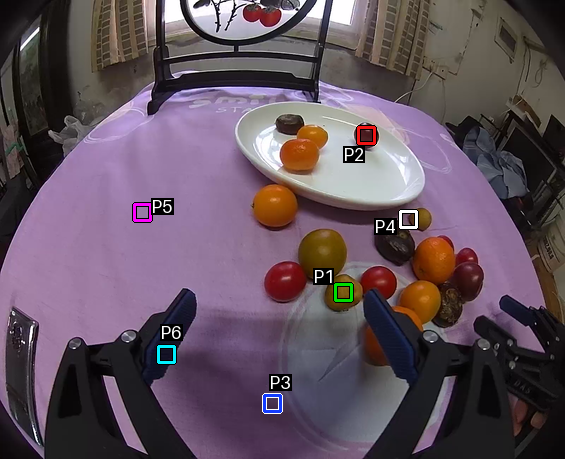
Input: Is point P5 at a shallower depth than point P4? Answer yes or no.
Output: Yes.
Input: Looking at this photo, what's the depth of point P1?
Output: 144 mm.
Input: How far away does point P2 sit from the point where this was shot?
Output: 266 mm.
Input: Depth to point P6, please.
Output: 72 mm.
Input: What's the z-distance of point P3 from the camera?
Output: 110 mm.
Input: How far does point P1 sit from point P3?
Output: 92 mm.
